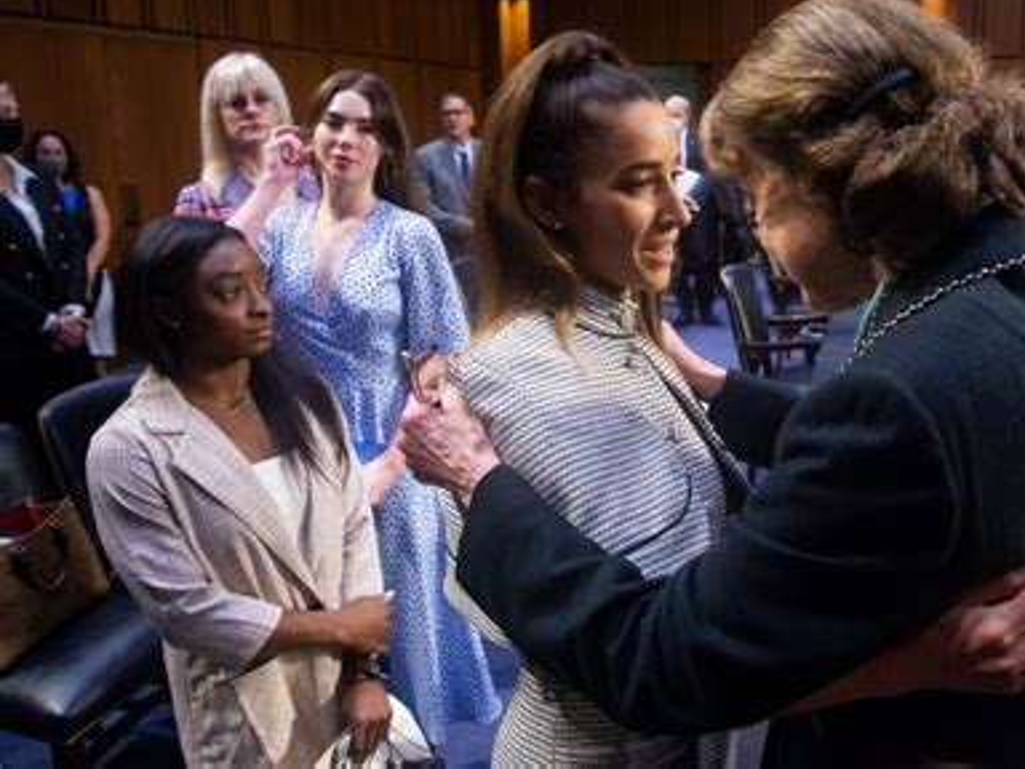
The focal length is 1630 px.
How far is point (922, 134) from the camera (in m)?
1.796
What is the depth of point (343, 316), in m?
3.520
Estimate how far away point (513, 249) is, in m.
2.207
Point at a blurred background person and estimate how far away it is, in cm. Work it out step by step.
Position in the image: (356, 348)
Endpoints: (334, 76), (441, 743)
Span in the image = √((441 − 334)² + (743 − 76)²) = 676 px
Actual span ≈ 149.5 cm
Depth = focal length × actual span ÷ span in the image = 1630 × 149.5 ÷ 676 = 360.5 cm
